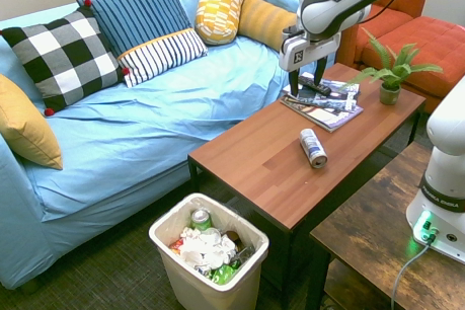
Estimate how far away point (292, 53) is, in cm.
97.8
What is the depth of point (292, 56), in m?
0.984
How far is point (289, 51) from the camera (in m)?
0.972
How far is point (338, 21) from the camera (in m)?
0.813
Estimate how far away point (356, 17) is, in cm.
87.7
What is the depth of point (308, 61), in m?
1.039
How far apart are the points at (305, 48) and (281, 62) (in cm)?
7.2
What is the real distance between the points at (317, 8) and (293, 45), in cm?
16.2
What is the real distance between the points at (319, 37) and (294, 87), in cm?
24.2
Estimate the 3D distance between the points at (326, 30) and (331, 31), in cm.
1.1
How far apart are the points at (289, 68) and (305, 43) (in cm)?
7.4
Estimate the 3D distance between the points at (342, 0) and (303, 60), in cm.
25.7
